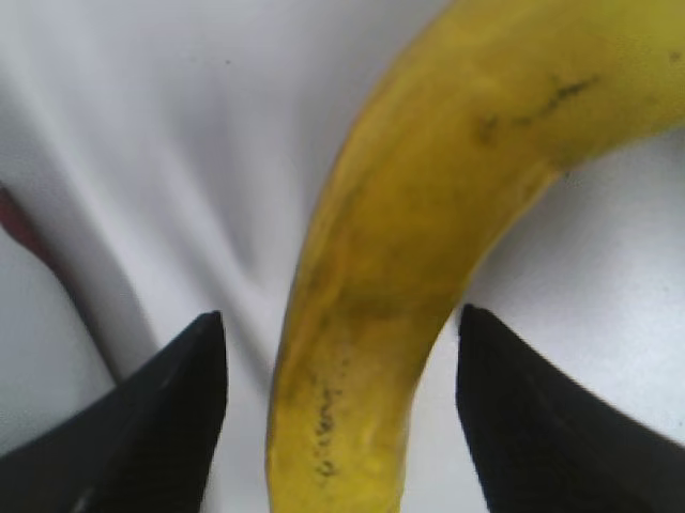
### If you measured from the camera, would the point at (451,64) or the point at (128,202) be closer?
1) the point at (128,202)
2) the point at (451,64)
2

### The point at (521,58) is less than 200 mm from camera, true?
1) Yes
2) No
1

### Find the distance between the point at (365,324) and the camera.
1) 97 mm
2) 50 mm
1

